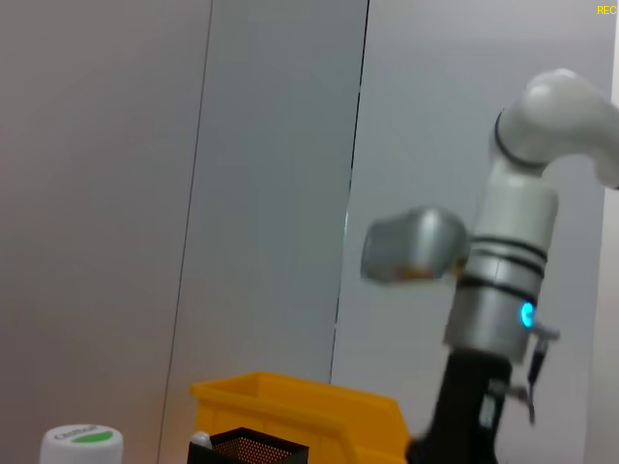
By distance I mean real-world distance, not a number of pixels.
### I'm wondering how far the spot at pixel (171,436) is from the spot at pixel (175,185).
Approximately 11.5 inches

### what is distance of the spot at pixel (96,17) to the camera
Approximately 21.9 inches

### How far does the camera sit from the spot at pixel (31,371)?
Approximately 20.8 inches

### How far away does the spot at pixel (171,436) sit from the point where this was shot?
Approximately 27.1 inches

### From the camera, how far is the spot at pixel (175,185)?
Approximately 26.1 inches

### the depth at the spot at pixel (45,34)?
Approximately 20.2 inches

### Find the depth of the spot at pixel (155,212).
Approximately 25.2 inches

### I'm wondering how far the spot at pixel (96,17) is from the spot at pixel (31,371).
Approximately 13.0 inches

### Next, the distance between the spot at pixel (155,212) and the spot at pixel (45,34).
Approximately 8.0 inches

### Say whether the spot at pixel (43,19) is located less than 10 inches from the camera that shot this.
No

